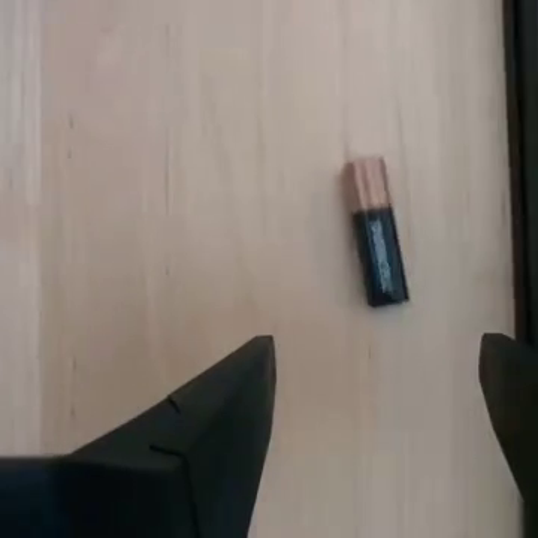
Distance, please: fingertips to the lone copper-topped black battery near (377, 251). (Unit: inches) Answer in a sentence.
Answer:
It measures 2.0 inches.
